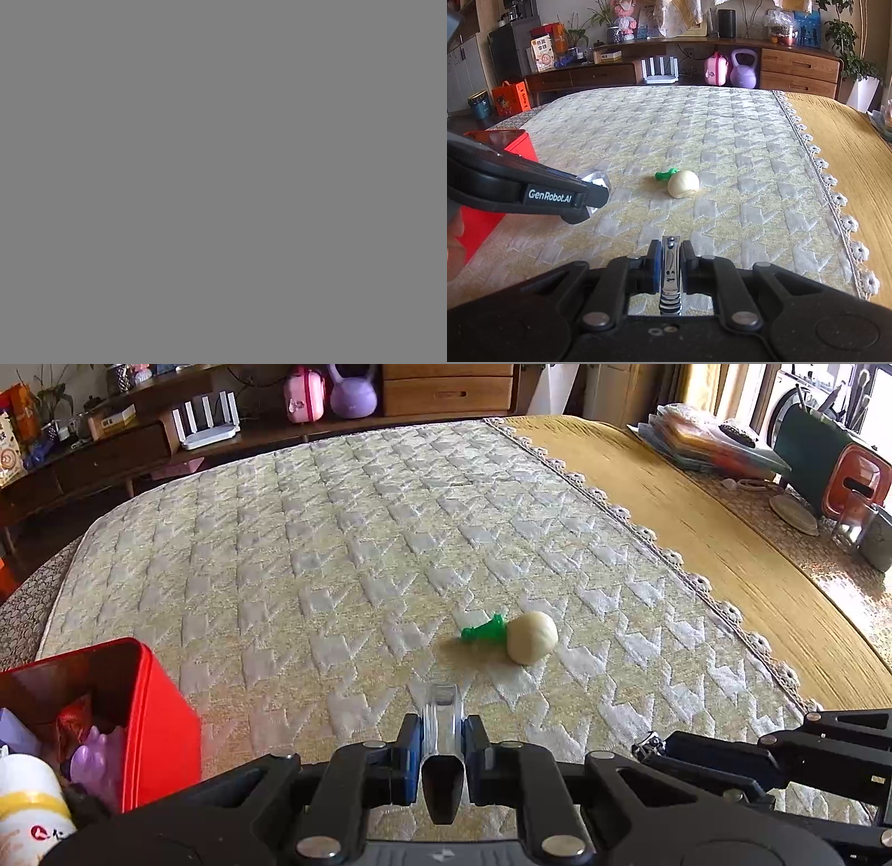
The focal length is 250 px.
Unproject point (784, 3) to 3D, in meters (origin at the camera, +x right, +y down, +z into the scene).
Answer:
(0.745, -1.157, 1.221)

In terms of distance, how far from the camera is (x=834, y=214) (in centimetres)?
21.1

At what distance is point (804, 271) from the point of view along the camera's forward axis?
169 millimetres

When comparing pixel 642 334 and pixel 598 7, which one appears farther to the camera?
pixel 598 7

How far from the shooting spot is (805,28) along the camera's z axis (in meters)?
1.322

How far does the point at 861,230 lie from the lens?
0.625ft

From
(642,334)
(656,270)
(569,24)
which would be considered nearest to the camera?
(642,334)

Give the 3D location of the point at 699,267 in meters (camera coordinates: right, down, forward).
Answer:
(0.012, 0.034, 0.096)

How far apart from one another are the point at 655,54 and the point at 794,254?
1.794m

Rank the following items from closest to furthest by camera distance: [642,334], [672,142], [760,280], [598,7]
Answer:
[642,334] → [760,280] → [672,142] → [598,7]

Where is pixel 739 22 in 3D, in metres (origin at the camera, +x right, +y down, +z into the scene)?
(0.495, -1.133, 1.505)

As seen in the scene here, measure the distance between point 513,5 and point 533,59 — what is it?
2.397ft

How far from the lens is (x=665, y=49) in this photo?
1.641 m

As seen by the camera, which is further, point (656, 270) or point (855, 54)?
point (855, 54)

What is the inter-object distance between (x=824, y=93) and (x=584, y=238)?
1.598 meters

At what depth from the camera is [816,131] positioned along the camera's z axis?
0.352 meters

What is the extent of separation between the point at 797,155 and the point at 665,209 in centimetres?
19.1

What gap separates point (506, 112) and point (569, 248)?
8.192ft

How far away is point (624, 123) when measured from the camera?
0.408 m

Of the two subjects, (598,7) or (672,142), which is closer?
(672,142)

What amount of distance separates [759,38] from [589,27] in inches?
55.39

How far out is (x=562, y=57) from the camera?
1.907 m

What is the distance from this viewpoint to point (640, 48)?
166.4cm
